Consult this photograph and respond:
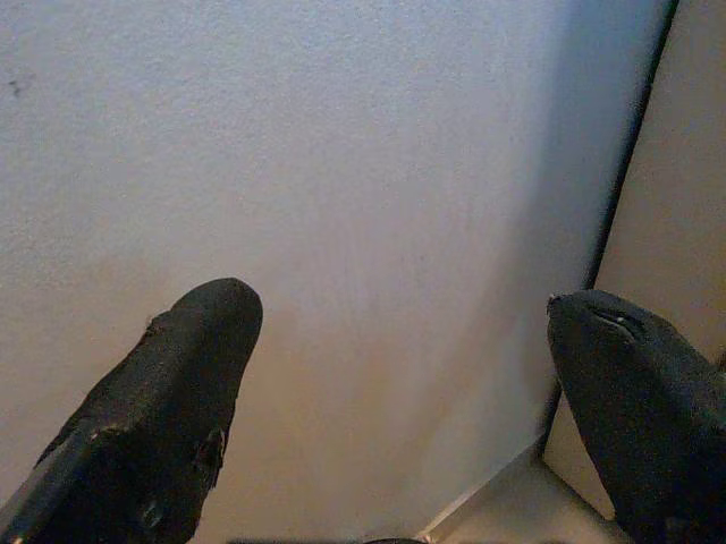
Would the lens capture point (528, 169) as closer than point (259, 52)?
No

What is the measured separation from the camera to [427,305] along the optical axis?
0.447m

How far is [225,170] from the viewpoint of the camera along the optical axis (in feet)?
0.838

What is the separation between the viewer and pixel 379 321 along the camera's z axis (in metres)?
0.414

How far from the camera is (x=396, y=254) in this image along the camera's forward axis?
15.17 inches

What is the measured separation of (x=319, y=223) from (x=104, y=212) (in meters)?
0.132

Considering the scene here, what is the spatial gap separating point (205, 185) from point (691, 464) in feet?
0.795

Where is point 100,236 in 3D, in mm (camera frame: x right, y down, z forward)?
(-134, -17, 230)

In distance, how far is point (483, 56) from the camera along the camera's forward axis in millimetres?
335

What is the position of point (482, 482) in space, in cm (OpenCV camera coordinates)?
(20.1, 36.7, 79.8)

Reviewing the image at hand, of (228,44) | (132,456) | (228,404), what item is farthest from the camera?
(228,44)

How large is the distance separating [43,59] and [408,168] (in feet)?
0.745

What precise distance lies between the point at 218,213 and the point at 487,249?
11.25 inches

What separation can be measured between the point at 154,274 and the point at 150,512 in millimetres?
214

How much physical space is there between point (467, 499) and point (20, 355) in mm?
731

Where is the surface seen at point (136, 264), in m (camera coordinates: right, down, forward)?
(-0.124, -0.003, 0.248)

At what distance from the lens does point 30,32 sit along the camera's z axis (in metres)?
0.179

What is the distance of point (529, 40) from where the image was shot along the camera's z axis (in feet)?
1.163

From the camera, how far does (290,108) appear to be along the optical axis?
0.263 m

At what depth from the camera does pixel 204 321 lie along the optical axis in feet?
0.269

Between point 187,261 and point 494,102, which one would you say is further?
point 494,102

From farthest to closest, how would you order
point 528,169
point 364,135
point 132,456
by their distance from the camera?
1. point 528,169
2. point 364,135
3. point 132,456
